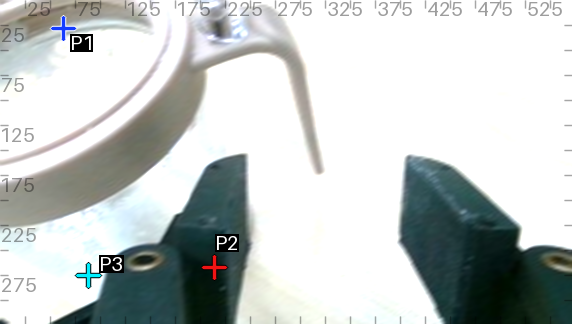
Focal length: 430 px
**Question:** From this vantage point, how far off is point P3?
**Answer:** about 0.113 m

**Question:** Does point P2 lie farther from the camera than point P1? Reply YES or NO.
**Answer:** NO

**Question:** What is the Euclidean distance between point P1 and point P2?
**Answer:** about 0.106 m

